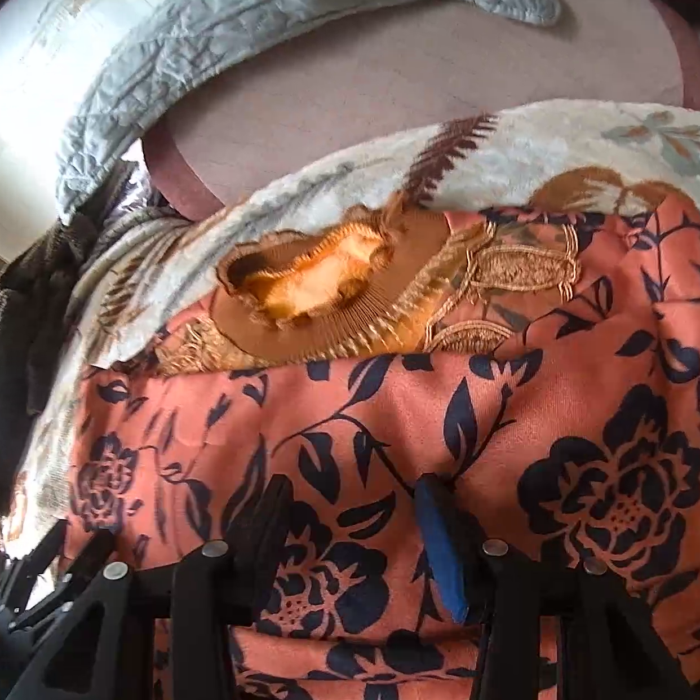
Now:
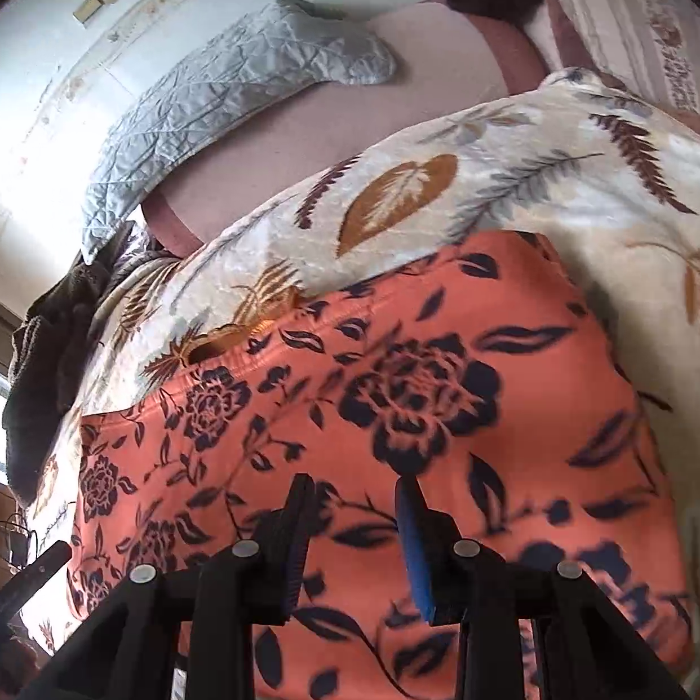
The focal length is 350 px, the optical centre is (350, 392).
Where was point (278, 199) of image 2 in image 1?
[350, 159]
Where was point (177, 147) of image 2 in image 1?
[190, 61]
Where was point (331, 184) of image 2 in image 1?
[457, 159]
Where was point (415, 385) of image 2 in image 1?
out of view
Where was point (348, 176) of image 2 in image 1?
[490, 153]
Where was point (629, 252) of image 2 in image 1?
out of view
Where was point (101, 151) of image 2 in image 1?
[98, 74]
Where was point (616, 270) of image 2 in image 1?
out of view
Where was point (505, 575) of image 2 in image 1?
on the gripper
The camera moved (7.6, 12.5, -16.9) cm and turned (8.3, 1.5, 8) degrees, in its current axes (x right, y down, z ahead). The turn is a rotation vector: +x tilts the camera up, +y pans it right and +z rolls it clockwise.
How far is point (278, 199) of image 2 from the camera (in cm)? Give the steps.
Same point in image 1: (350, 159)
Lens distortion: too large to triangulate
Depth by eye: about 47.3 cm
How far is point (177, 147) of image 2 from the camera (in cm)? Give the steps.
Same point in image 1: (190, 61)
Lens distortion: too large to triangulate
Depth by eye: about 38.6 cm
